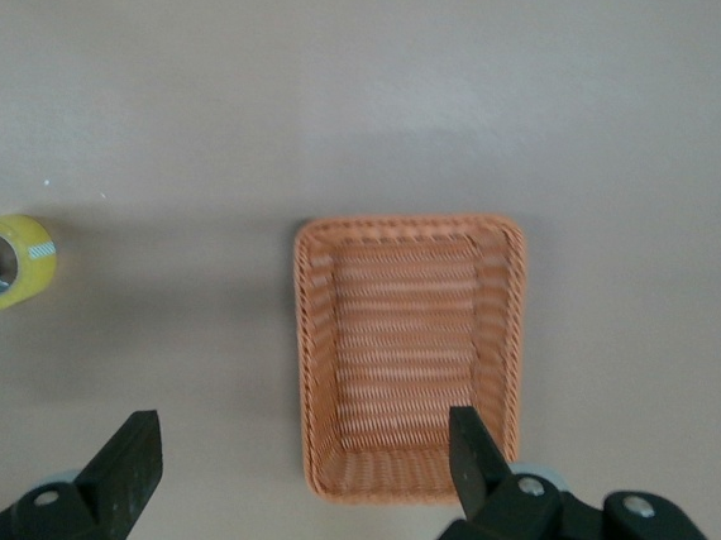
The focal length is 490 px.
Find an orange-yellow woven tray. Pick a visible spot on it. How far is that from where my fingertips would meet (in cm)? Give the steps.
Where the fingertips would meet: at (306, 416), depth ≈ 16.4 cm
Orange-yellow woven tray: at (409, 302), depth ≈ 58.9 cm
Forward = object depth - fingertip depth = 58.9 - 16.4 = 42.5 cm
Right of the fingertips ≈ 9.6 cm
Down from the fingertips ≈ 1.8 cm
Straight-line distance = √(forward² + right² + down²) = √(42.5² + 9.6² + 1.8²) = 43.6 cm
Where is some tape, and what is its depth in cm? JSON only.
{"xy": [27, 237], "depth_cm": 56.8}
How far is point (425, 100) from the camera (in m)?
0.55
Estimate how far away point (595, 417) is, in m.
0.60
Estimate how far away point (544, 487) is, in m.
0.10
